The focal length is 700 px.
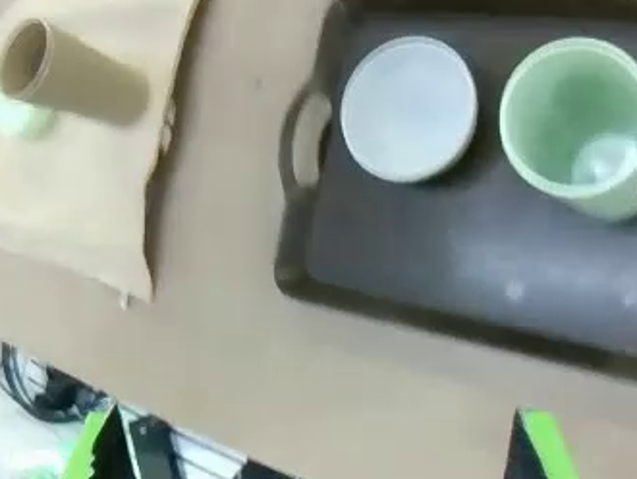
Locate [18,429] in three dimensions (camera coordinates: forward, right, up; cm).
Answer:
(94.0, -44.1, -27.9)

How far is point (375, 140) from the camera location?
58.0cm

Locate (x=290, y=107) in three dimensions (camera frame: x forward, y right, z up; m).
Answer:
(0.646, -0.026, 0.124)

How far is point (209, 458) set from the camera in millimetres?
850

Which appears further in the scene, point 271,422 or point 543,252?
point 271,422

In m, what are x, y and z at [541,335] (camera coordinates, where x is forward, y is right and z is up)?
(0.516, 0.171, -0.073)

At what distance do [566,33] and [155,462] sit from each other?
711mm

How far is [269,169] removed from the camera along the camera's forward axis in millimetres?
675

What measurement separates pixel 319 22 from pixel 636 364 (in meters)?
0.428

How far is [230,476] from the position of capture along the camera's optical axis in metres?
0.827

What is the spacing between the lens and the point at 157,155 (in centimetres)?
72.5

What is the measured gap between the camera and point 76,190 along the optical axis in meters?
0.804

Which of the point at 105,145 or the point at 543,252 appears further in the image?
the point at 105,145

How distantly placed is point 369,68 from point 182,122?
259 mm

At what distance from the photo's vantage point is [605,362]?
47.9 cm

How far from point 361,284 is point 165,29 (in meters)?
0.373

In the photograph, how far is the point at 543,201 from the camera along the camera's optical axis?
0.529 m

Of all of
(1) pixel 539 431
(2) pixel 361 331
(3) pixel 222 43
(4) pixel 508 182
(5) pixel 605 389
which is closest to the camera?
(1) pixel 539 431

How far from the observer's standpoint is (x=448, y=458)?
0.546 metres

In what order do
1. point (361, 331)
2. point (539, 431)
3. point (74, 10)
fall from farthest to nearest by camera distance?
point (74, 10) > point (361, 331) > point (539, 431)

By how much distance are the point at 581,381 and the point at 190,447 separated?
1.784 feet

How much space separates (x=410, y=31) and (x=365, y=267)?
0.707ft
